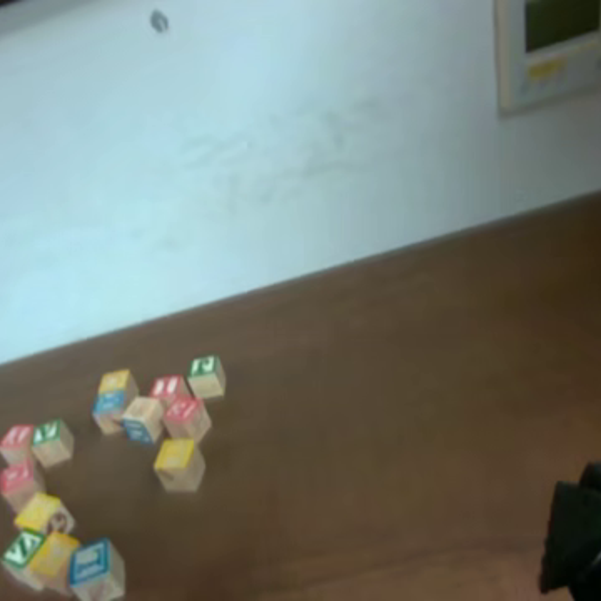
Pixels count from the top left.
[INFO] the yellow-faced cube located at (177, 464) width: 44 millimeters
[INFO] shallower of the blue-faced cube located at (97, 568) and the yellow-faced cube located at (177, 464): The blue-faced cube
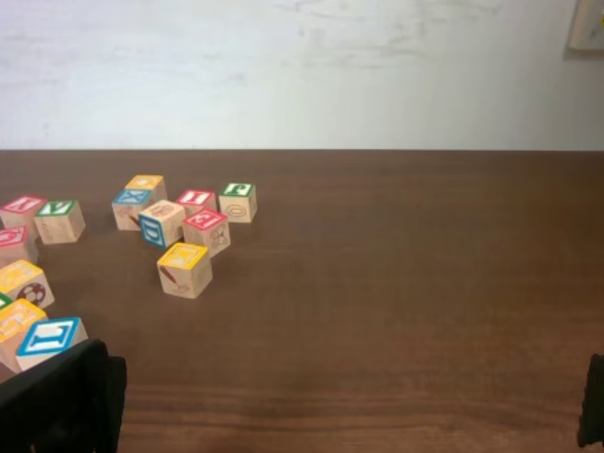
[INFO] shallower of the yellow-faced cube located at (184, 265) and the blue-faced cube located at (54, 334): The blue-faced cube
